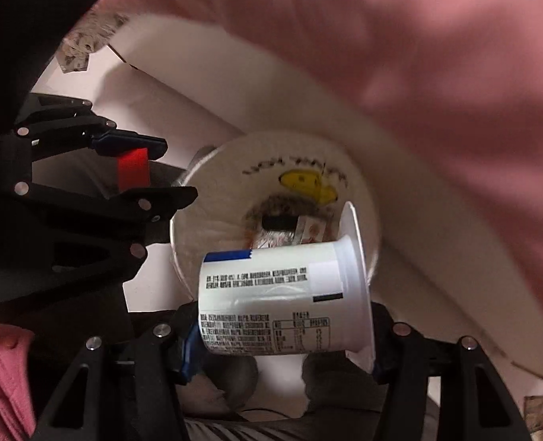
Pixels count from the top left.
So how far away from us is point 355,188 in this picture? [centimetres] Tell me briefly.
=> Measured from the camera, point 355,188 is 27.2 cm away.
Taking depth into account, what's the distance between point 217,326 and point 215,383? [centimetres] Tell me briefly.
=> The 3D distance between point 217,326 and point 215,383 comes to 29.2 cm.
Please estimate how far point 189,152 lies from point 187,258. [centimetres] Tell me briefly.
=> Straight-line distance, point 189,152 to point 187,258: 39.5 cm.
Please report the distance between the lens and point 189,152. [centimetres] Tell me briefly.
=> In camera coordinates, point 189,152 has a depth of 59.7 cm.
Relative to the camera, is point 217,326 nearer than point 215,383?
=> Yes
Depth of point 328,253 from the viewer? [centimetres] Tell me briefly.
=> Point 328,253 sits 8.7 cm from the camera.
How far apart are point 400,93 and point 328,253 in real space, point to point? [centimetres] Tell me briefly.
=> The vector from point 400,93 to point 328,253 has a length of 6.2 cm.
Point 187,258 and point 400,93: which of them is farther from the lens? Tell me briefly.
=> Of point 187,258 and point 400,93, the camera is farther from point 187,258.
